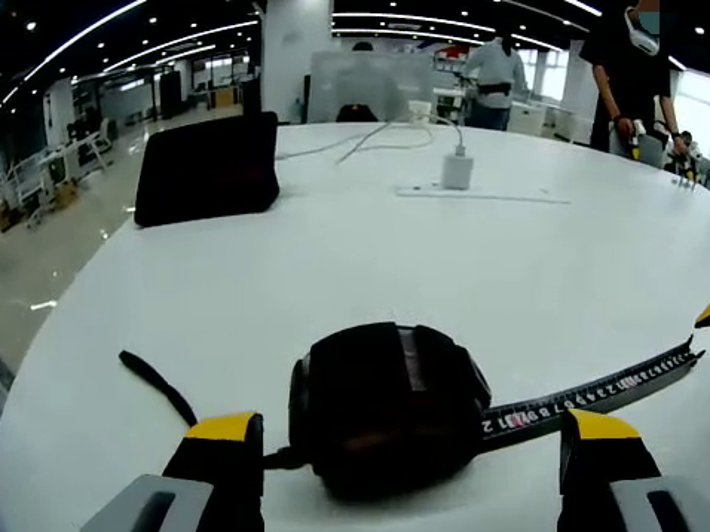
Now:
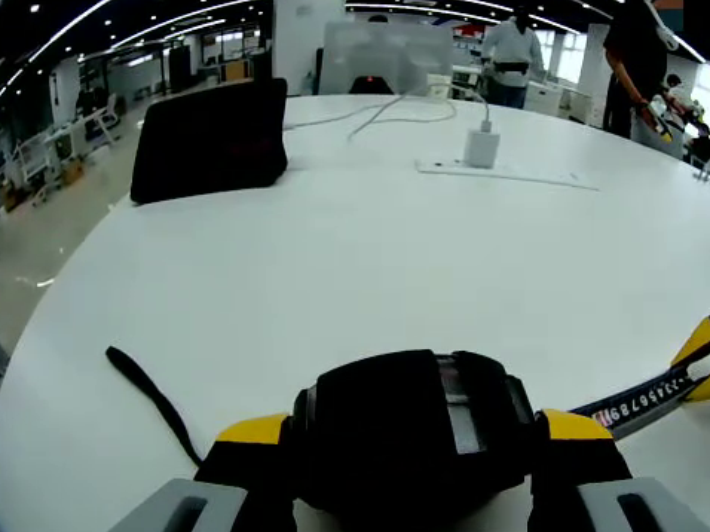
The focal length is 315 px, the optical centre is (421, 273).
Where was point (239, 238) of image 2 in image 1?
[239, 258]
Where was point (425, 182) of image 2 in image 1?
[407, 204]
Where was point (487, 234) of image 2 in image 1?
[461, 249]
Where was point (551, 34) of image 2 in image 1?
[534, 53]
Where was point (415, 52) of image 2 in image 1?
[400, 77]
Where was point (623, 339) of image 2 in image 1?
[588, 336]
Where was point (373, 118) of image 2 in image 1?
[358, 145]
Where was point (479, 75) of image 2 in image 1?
[463, 97]
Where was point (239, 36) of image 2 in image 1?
[229, 62]
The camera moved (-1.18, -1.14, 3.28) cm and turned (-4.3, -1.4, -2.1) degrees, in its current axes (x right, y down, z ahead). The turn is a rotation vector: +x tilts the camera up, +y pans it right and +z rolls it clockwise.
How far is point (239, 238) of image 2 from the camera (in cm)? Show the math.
Match in image 1: (239, 258)
Lens distortion: too large to triangulate
Estimated depth: about 26.5 cm
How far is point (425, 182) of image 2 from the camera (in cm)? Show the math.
Match in image 1: (407, 204)
Lens distortion: small
Without the rotation = (407, 204) rotated by (4.3, 1.4, 2.1) degrees = (418, 178)
Disparity in x = 418 - 425 = -7 px, too small to triangulate
Estimated depth: about 38.0 cm
